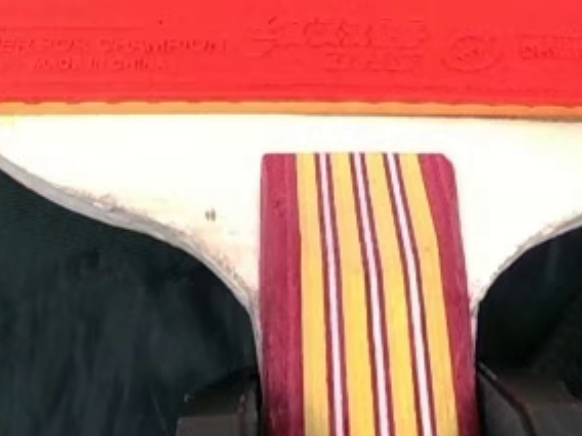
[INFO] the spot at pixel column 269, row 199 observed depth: 103 mm
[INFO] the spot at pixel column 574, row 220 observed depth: 109 mm
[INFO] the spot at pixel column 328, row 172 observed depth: 107 mm
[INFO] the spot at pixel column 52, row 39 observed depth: 118 mm
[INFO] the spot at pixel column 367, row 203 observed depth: 104 mm
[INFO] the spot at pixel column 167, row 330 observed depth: 117 mm
